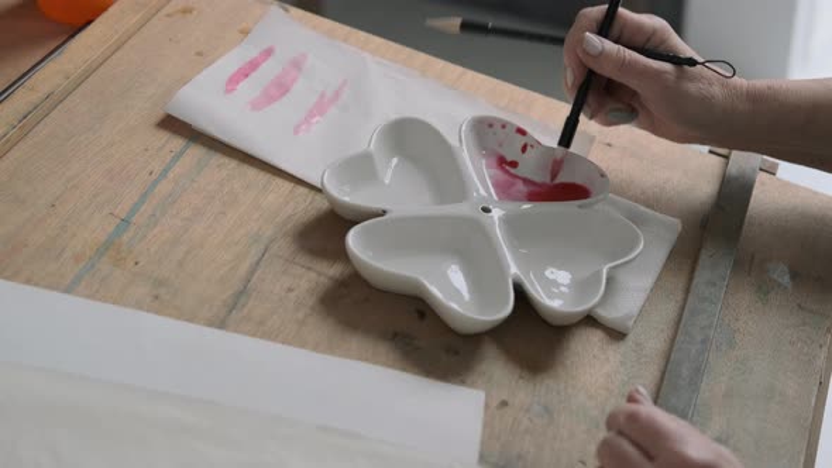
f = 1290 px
Let me know the depth of the white ceramic palette seen at 480,222.
A: 28.6 inches
B: 20.2 inches
A: 28.6 inches
More than 20 inches between the camera and the metal ruler seen at 708,288?
A: Yes
B: No
A: Yes
Tell me the distance from the viewpoint to the second paintbrush seen at 560,40.
A: 31.8 inches
B: 16.8 inches
A: 31.8 inches
Quick one: depth of the white paper napkin seen at 358,119?
A: 61.4 inches
B: 31.8 inches
C: 8.5 inches
D: 16.5 inches
B: 31.8 inches
What is the distance between the white ceramic palette seen at 480,222 and the metal ruler seen at 708,288, measured point to point?
A: 5.3 inches
B: 10.3 inches
A: 5.3 inches
